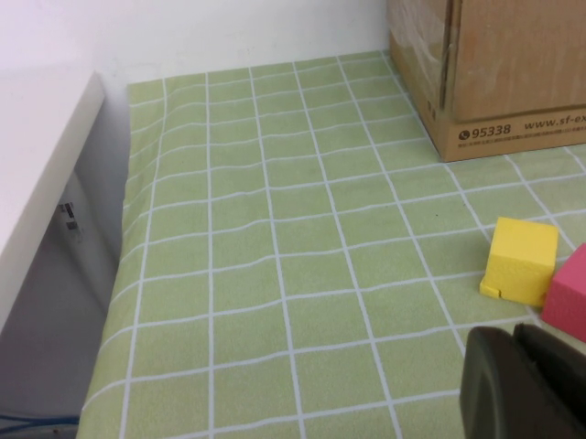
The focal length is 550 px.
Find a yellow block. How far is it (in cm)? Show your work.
Position in the image: (522, 261)
Edge pixels: (512, 300), (530, 221)
Size in the image = √((530 - 512)² + (300 - 221)²) = 81 px
True size ≈ 5.0 cm
Distance from the camera = focal length · true size / size in the image = 550 · 5.0 / 81 = 34.0 cm
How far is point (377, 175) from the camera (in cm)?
46.2
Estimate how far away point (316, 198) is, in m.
0.45
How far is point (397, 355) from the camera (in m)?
0.33
